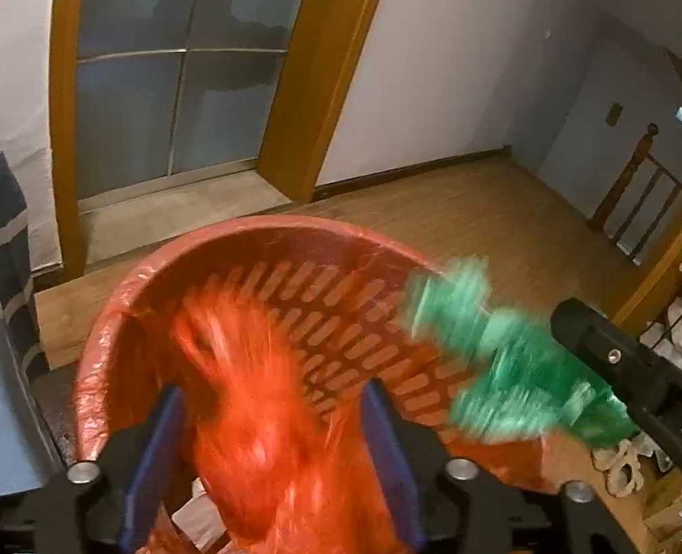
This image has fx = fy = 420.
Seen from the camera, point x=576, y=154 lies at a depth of 384.3 cm.
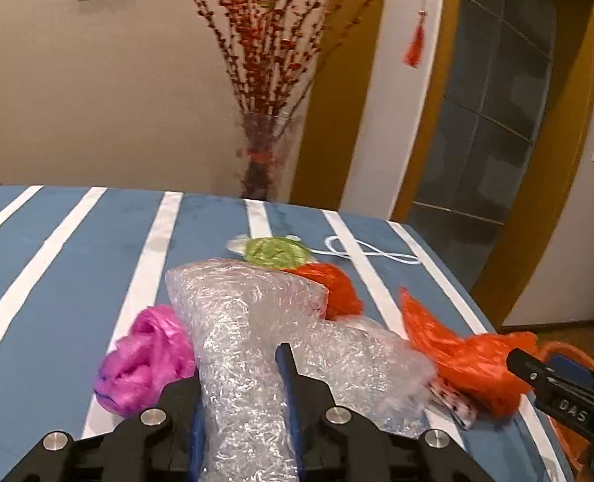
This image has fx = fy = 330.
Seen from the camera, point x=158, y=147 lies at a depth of 80.0 cm.
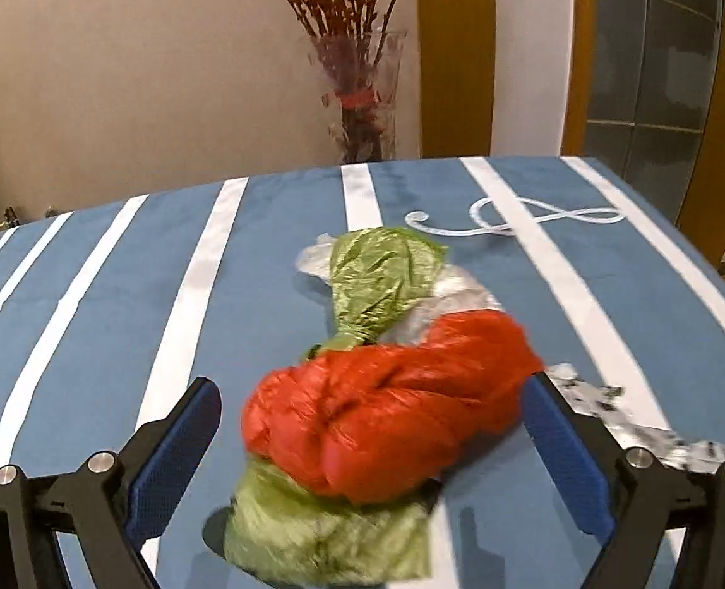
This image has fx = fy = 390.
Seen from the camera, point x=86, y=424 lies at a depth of 19.0 cm.
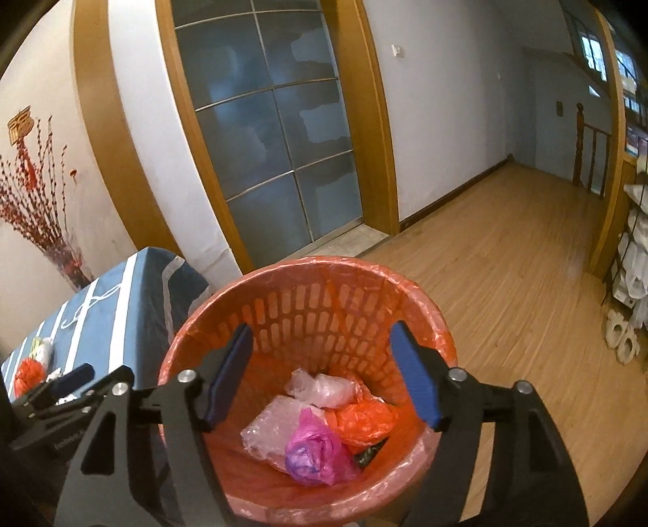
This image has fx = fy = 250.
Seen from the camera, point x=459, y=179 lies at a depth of 181.2 cm.
